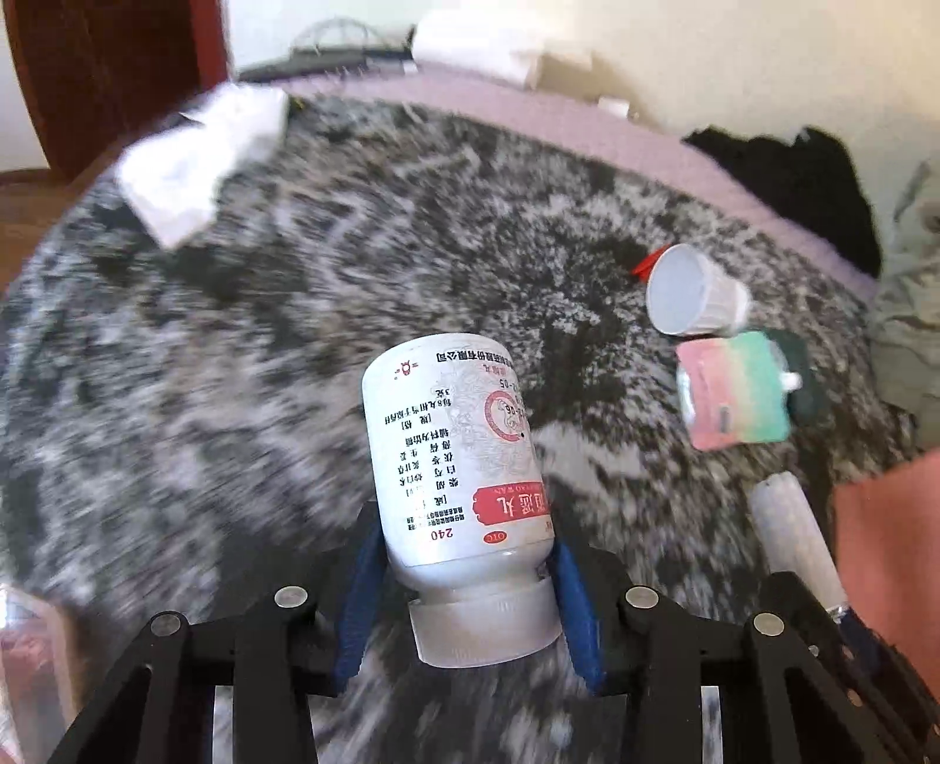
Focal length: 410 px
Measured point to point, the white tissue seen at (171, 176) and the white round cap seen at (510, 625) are 32.9 centimeters apart.
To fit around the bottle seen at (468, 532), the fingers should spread 4.4 centimeters.
